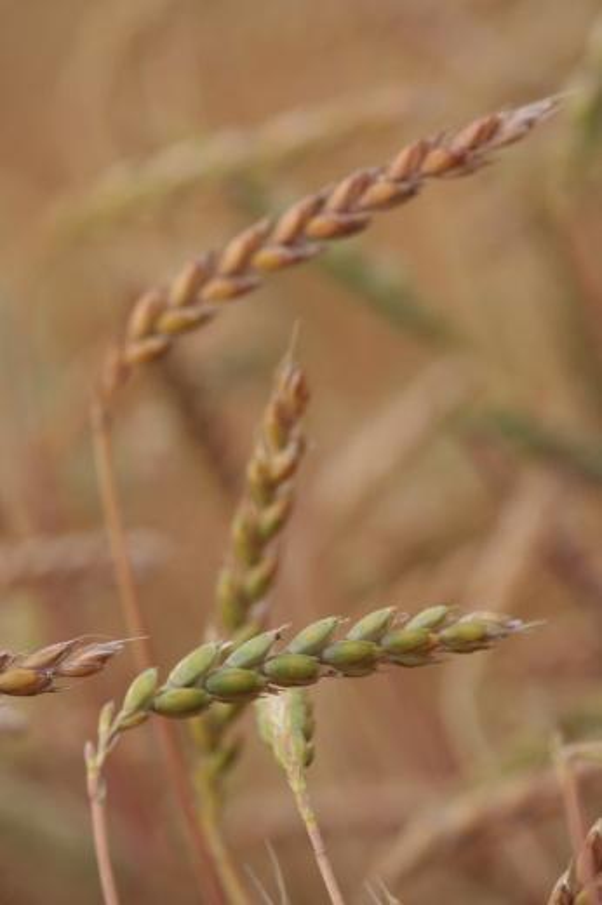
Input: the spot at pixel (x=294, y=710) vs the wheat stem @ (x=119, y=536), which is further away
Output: the wheat stem @ (x=119, y=536)
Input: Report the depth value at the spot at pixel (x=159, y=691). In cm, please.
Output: around 43.8 cm
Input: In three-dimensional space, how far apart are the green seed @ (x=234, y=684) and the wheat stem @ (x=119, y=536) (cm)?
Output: around 12.0 cm
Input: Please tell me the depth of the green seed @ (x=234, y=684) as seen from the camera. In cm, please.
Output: around 43.3 cm
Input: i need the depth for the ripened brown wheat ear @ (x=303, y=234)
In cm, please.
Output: around 49.0 cm
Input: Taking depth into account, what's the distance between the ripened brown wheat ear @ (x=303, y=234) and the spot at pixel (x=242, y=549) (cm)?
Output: around 6.7 cm
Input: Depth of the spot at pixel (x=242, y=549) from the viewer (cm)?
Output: around 51.3 cm
